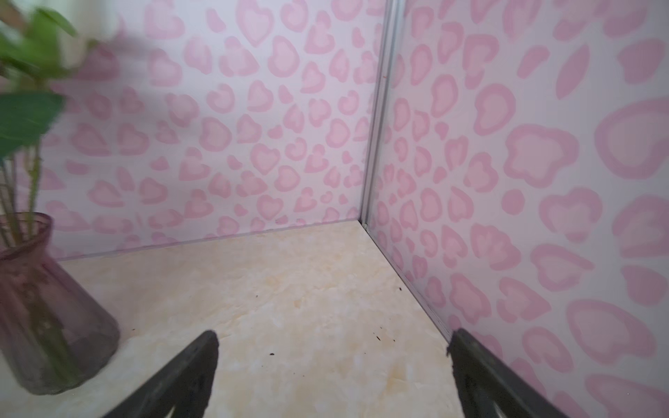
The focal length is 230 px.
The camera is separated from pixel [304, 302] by 18.2in.
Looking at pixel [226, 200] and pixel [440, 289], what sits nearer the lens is pixel [440, 289].
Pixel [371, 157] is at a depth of 26.1in.
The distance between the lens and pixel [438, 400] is 13.3in.
